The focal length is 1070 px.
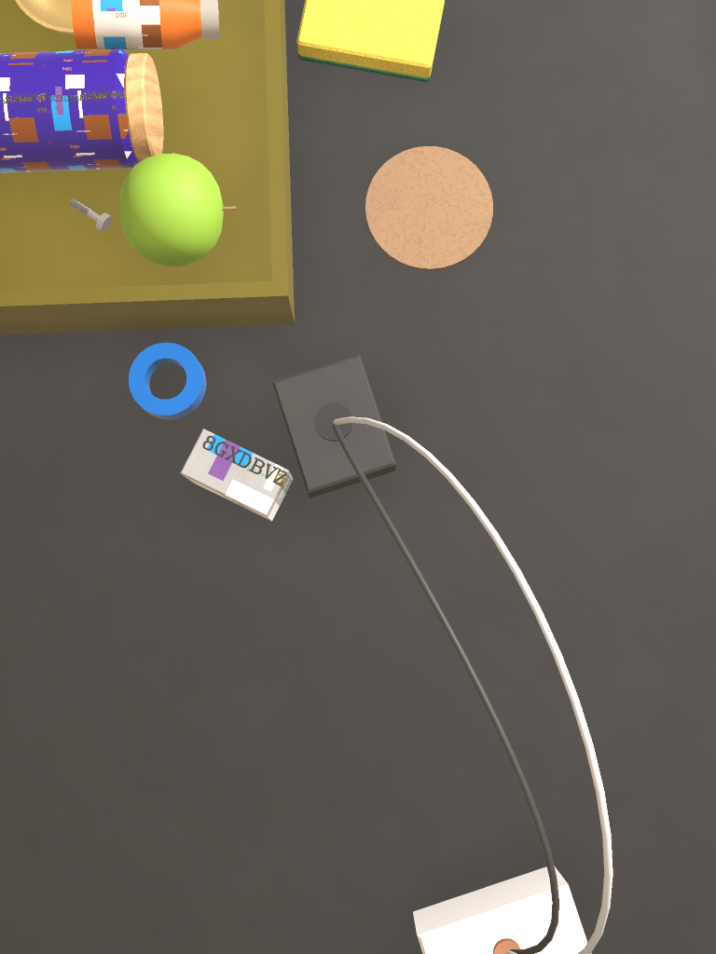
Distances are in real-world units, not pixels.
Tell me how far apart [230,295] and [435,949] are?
47.2 centimetres

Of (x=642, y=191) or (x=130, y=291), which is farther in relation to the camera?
(x=642, y=191)

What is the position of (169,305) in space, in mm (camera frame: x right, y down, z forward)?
(-137, -125, 774)

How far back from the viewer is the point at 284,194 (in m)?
0.771

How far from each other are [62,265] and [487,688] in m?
0.464

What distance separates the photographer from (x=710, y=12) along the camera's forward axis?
86.8 centimetres

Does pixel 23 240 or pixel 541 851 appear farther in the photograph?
pixel 23 240

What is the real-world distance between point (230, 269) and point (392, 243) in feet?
0.421

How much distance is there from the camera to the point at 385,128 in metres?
0.856

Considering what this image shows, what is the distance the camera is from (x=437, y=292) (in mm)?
839

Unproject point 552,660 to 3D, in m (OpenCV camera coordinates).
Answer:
(0.146, 0.138, 0.803)

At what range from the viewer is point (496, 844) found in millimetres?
786

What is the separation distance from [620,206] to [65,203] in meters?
0.440

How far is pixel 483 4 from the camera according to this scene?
2.853 ft

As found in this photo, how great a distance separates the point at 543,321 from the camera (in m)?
0.836

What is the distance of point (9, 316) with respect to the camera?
0.787m
